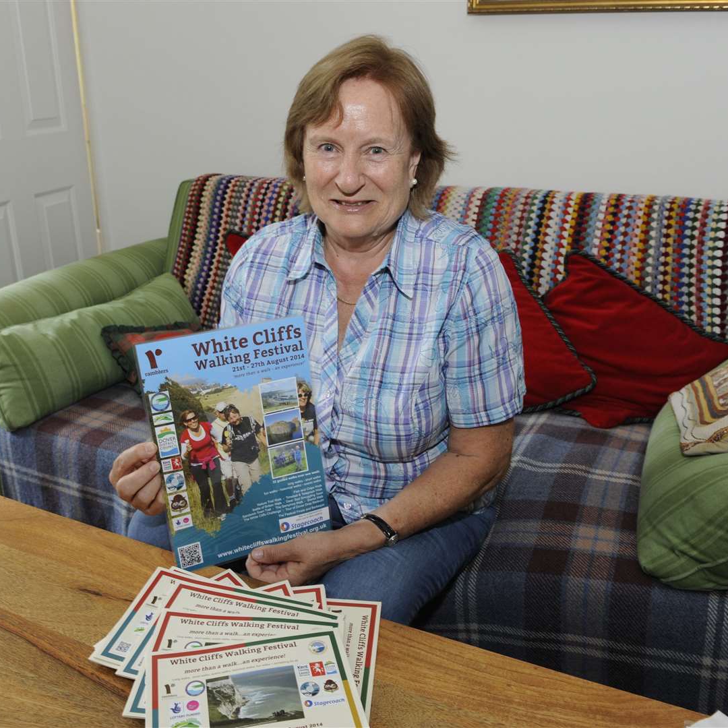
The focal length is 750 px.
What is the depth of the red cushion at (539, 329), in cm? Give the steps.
Edge pixels: (506, 252), (532, 411)
True size: about 39.5 cm
Size in pixels = sqrt((532 - 506)^2 + (411 - 252)^2) = 161 px
Depth = focal length * true size / size in pixels = 750 * 39.5 / 161 = 184.0 cm
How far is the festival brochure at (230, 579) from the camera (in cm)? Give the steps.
Edge pixels: (210, 578), (248, 586)
True size: about 5.5 cm
Size in pixels = sqrt((248 - 210)^2 + (586 - 578)^2) = 39 px
Depth = focal length * true size / size in pixels = 750 * 5.5 / 39 = 105.8 cm
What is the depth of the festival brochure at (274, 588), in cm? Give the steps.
Edge pixels: (256, 589), (292, 594)
True size: about 5.0 cm
Size in pixels = sqrt((292 - 256)^2 + (594 - 589)^2) = 36 px
Depth = focal length * true size / size in pixels = 750 * 5.0 / 36 = 104.2 cm
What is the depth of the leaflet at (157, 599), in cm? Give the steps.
Edge pixels: (91, 661), (220, 575)
True size: about 20.1 cm
Size in pixels = sqrt((220 - 91)^2 + (661 - 575)^2) = 155 px
Depth = focal length * true size / size in pixels = 750 * 20.1 / 155 = 97.3 cm
